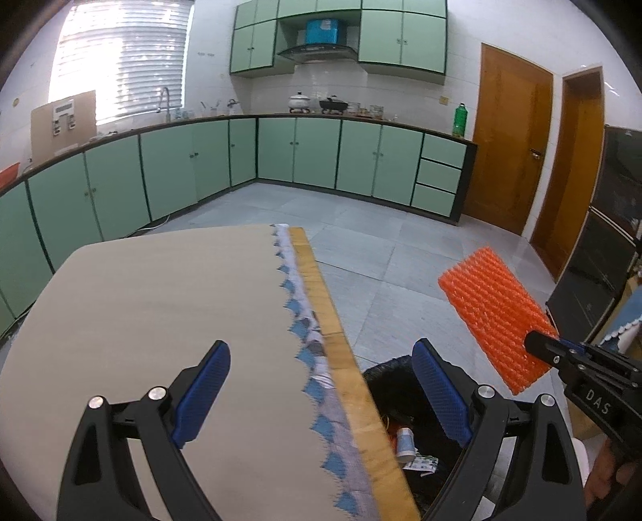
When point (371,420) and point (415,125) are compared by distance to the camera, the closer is point (371,420).
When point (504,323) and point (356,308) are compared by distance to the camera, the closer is point (504,323).
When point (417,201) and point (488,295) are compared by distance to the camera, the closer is point (488,295).
